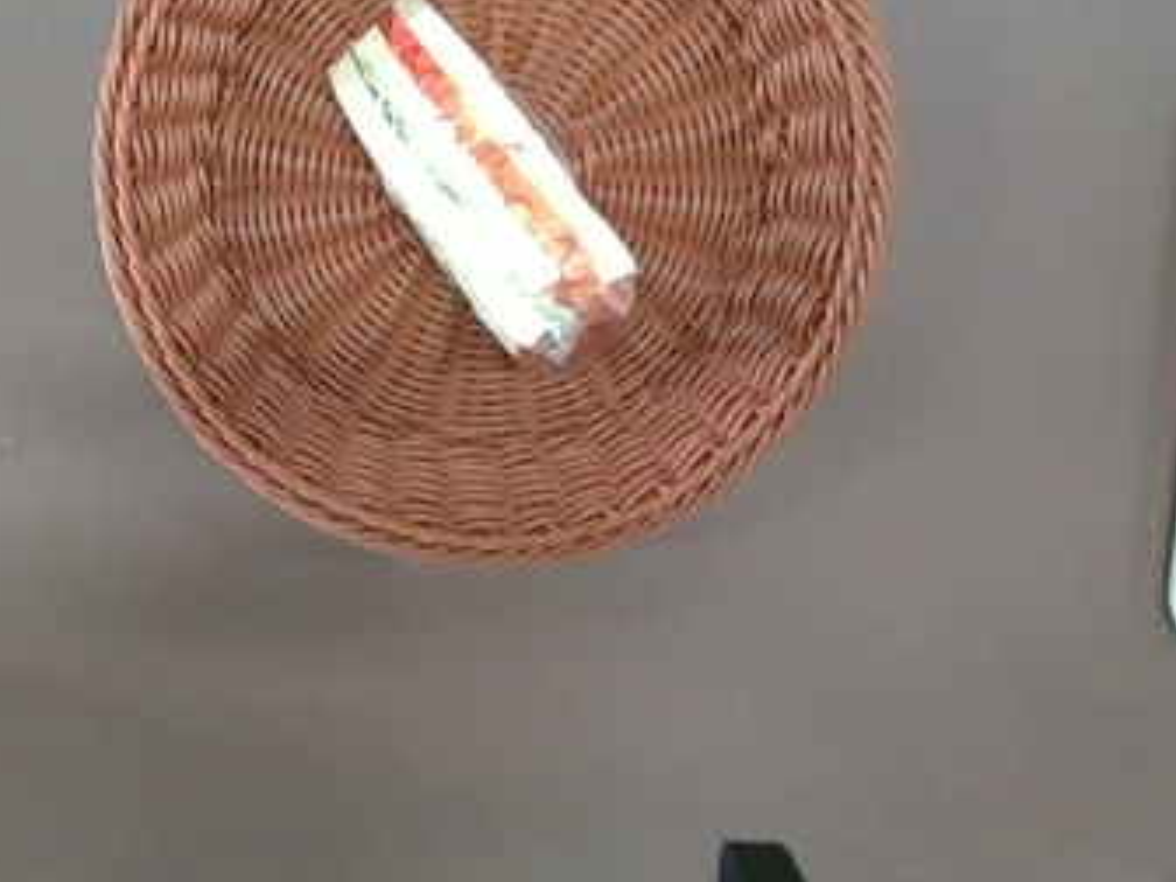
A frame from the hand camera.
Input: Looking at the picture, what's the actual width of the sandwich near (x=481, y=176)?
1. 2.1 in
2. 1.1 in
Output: 1
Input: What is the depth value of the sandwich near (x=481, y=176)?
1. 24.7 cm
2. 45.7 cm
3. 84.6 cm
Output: 2
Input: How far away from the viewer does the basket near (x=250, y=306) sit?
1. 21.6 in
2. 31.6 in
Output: 1
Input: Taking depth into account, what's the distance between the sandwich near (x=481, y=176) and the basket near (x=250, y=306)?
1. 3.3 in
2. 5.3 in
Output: 2
